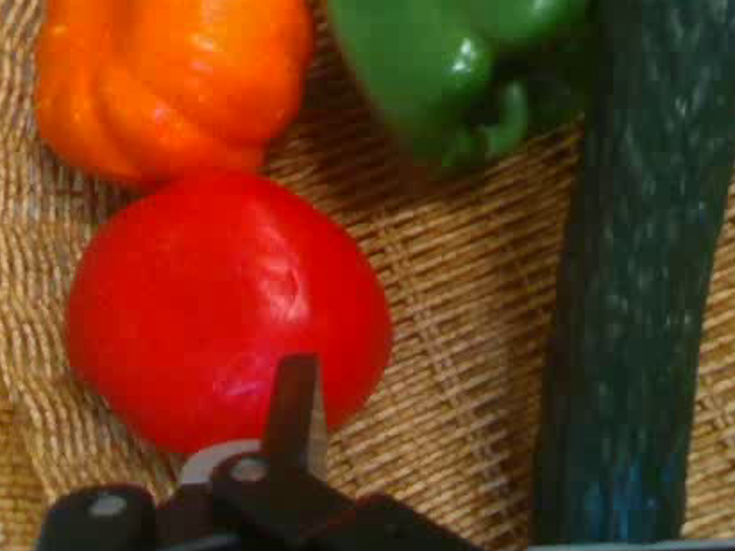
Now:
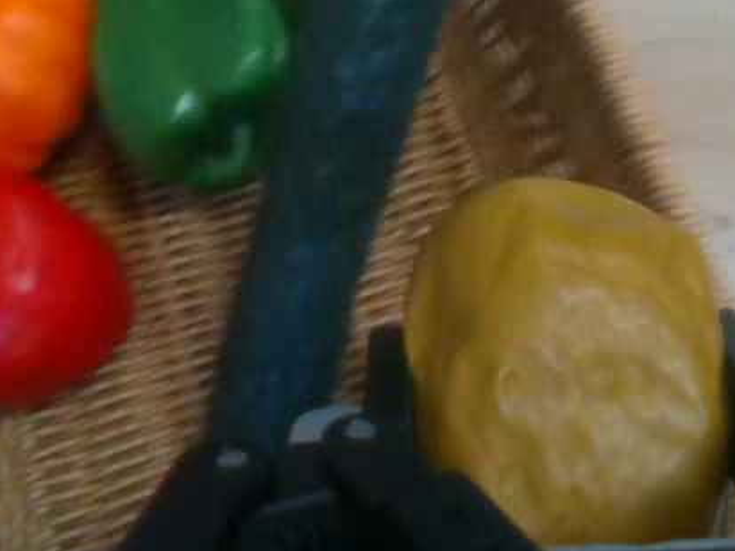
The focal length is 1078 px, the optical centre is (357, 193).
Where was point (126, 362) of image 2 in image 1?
[383, 393]
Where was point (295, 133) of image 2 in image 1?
[639, 74]
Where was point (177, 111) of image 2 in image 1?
[457, 69]
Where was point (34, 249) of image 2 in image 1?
[296, 264]
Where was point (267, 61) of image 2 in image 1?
out of view
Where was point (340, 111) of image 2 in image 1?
[702, 38]
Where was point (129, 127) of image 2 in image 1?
[392, 100]
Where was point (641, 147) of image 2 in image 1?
out of view
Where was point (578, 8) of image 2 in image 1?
out of view
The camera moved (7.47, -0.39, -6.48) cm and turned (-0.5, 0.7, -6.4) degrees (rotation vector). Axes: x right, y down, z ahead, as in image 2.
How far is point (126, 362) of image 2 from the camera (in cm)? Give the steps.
In image 1: (383, 393)
Lens distortion: small
With the camera's turn undone = (383, 393) rotated by (0.5, -0.7, 6.4) degrees = (348, 384)
Shift in x = 348 − 126 = 222 px
Pixels from centre = 348 − 357 = -9 px
Depth = (focal length × move right − pixels from centre × move ahead) ÷ shift = (1078 × 7.47 − (-9) × (-6.48)) ÷ 222 = (8052.66 − 58.32) ÷ 222 = 7994.34 ÷ 222 = 36.0 cm
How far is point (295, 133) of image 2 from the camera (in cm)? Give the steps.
In image 1: (639, 74)
Lens distortion: small
With the camera's turn undone = (639, 74) rotated by (0.5, -0.7, 6.4) degrees = (637, 96)
Shift in x = 637 − 295 = 342 px
Pixels from centre = 637 − 357 = 280 px
Depth = (focal length × move right − pixels from centre × move ahead) ÷ shift = (1078 × 7.47 − 280 × (-6.48)) ÷ 342 = (8052.66 − (-1814.4)) ÷ 342 = 9867.06 ÷ 342 = 28.9 cm
